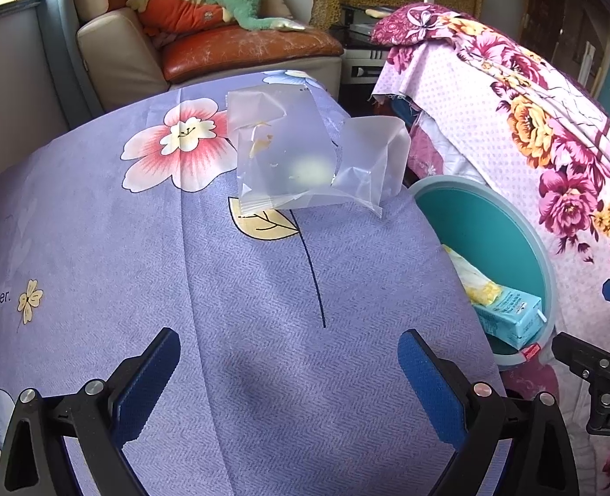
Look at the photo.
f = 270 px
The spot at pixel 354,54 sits 1.04 metres from the camera.
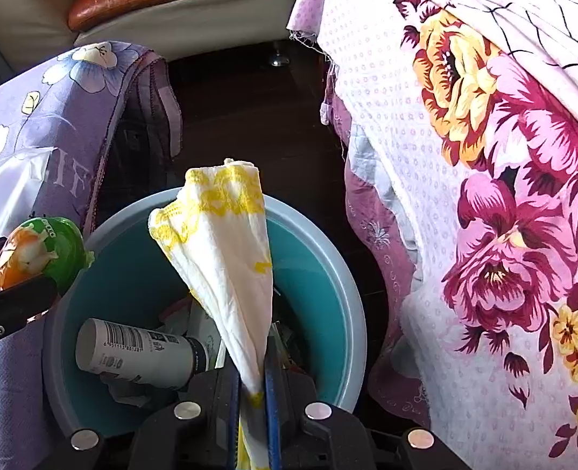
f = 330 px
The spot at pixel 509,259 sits 0.16 metres from the camera.
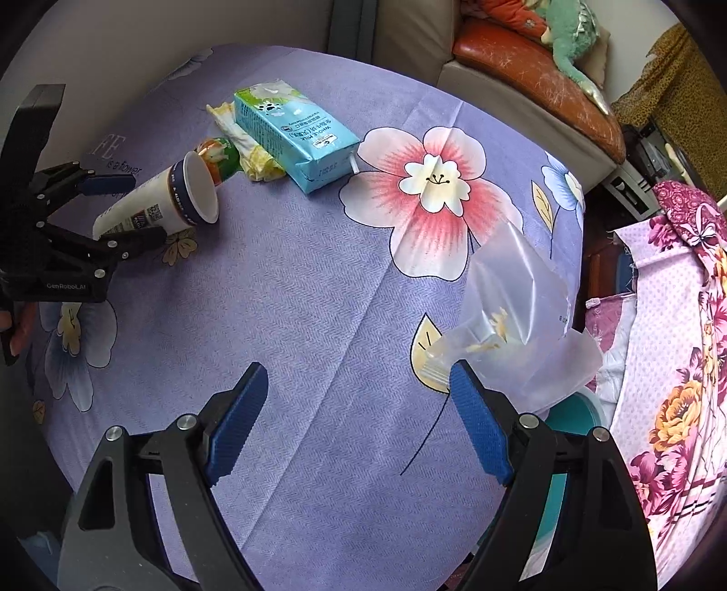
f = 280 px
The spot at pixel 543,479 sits 0.05 metres from the camera.
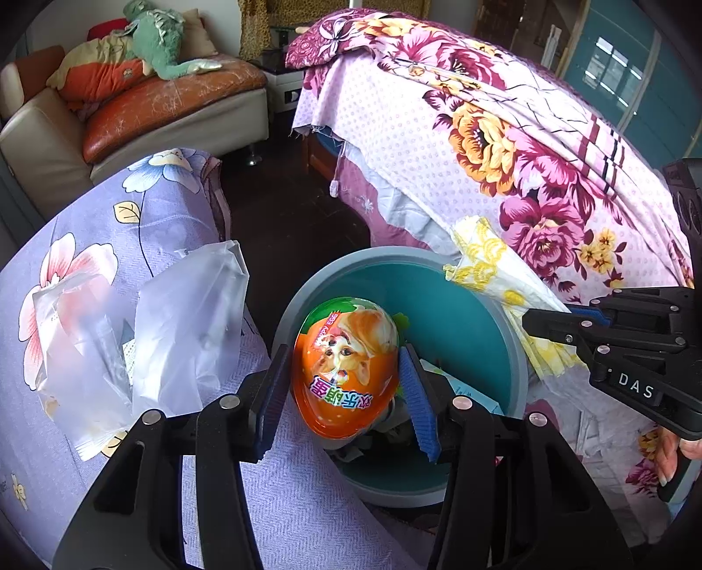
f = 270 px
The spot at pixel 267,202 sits 0.89 metres from the camera.
